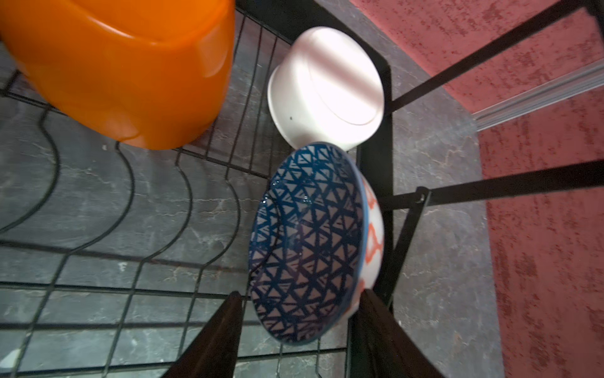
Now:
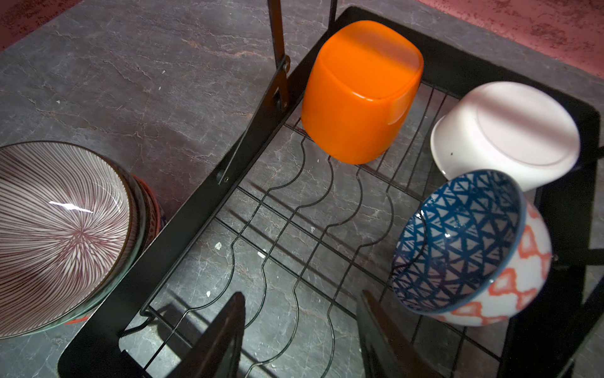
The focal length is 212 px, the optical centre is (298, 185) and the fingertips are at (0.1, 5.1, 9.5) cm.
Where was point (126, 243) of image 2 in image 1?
out of view
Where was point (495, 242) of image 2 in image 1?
[338, 211]
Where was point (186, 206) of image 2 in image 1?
out of view
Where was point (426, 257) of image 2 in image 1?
[283, 239]
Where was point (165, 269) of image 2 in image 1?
out of view
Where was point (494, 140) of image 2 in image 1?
[326, 99]
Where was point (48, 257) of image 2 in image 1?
out of view
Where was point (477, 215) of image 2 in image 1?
[321, 185]
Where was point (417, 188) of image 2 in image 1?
[263, 159]
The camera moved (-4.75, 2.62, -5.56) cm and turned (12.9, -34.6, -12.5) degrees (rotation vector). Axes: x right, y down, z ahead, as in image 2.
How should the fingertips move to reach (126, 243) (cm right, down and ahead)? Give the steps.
In image 1: out of view, so can't triangulate
Depth ≈ 14.1 cm
Right of the camera ≈ -11.4 cm
Down from the camera ≈ 3.6 cm
Offset = (right, down, depth) − fingertips = (-11.4, 3.6, 14.1) − (0.1, 5.1, 9.5) = (-11.5, -1.5, 4.6) cm
Between the fingers? no
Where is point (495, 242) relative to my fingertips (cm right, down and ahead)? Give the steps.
In image 1: (338, 211)
Lens distortion: small
Without the rotation = (338, 211) rotated by (-12.9, 34.6, 12.5) degrees = (504, 316)
Parallax in y = 316 − 242 = 74 px
Pixels from centre = 316 − 185 = 131 px
Depth = (focal length × move down − pixels from centre × move ahead) / parallax = (212 × 2.62 − 131 × (-5.56)) / 74 = (555.44 − (-728.36)) / 74 = 1283.8 / 74 = 17.3 cm
Right of the camera ≈ 16.2 cm
Down from the camera ≈ 4.4 cm
Offset = (right, down, depth) − fingertips = (16.2, 4.4, 17.3) − (0.1, 5.1, 9.5) = (16.1, -0.7, 7.8) cm
Between the fingers? no
